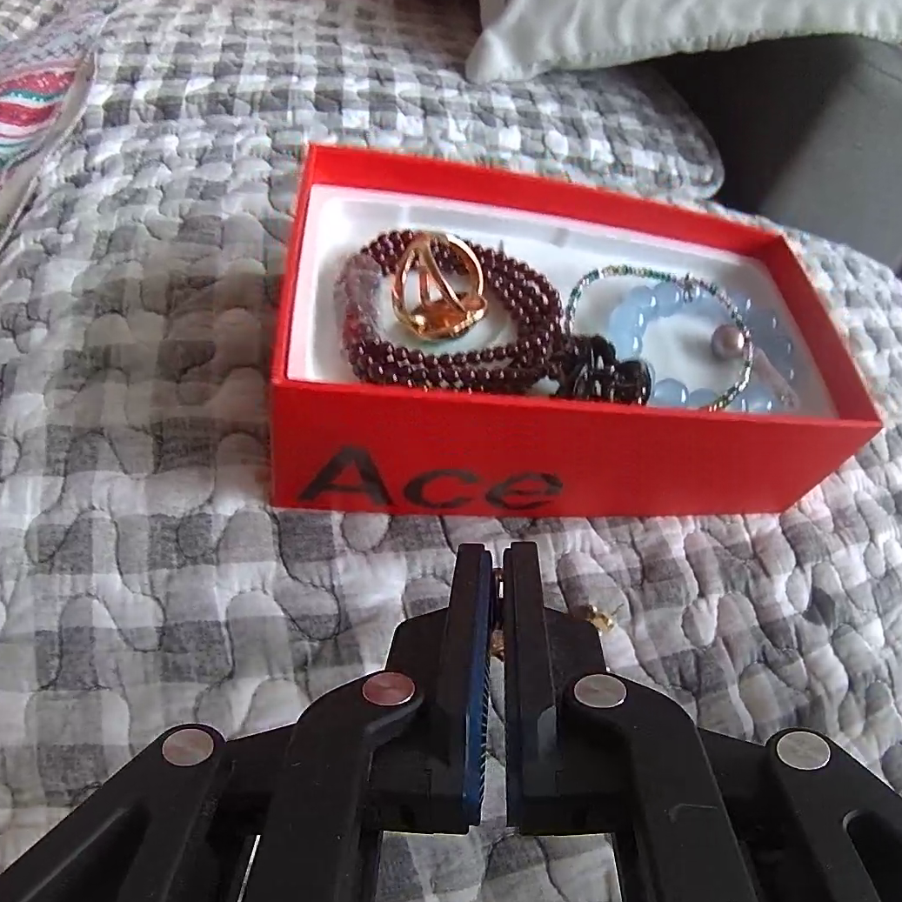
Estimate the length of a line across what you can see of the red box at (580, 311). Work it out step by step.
Actual size ≈ 10.8 cm
Endpoints: (569, 515), (588, 187)
Apparent size = sqrt((588 - 569)^2 + (515 - 187)^2) = 329 px
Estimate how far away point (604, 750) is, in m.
0.074
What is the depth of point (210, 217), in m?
0.227
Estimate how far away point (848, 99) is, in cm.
34.8
